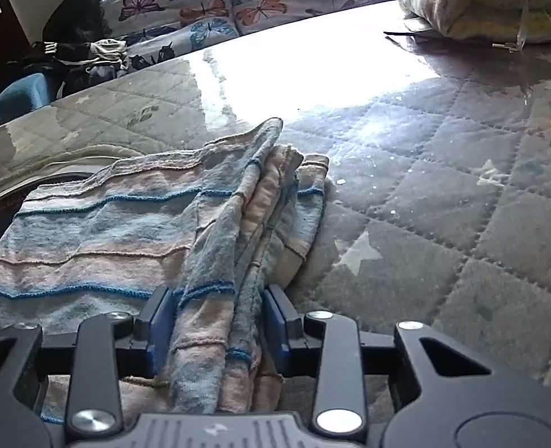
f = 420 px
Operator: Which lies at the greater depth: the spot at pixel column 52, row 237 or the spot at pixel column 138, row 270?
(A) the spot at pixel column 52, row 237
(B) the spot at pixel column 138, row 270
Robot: (A)
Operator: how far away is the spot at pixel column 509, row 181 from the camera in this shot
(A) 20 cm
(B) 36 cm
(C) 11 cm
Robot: (A)
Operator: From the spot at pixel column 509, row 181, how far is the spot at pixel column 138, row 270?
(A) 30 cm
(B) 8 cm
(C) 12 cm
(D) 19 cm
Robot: (D)
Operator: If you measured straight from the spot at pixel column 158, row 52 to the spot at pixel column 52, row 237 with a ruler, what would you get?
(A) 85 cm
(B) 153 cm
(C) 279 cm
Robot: (B)
